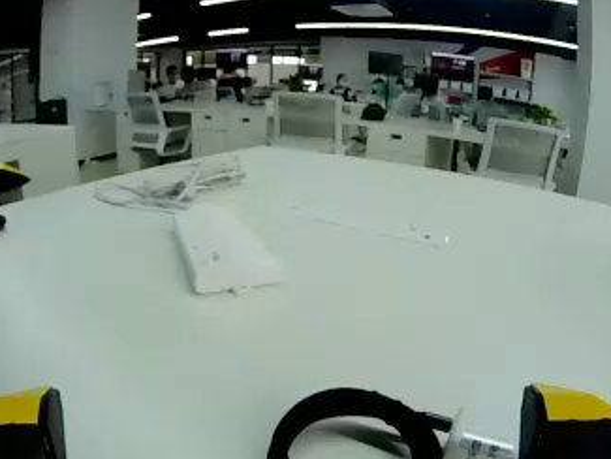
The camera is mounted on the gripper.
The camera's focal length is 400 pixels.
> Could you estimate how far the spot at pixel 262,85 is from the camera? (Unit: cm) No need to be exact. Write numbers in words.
five hundred thirty-nine centimetres
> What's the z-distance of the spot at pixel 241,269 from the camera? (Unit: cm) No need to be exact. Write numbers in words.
forty-three centimetres
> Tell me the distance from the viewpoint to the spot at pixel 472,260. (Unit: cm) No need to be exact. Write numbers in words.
fifty centimetres
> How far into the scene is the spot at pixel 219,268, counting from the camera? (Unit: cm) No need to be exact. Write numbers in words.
forty-two centimetres
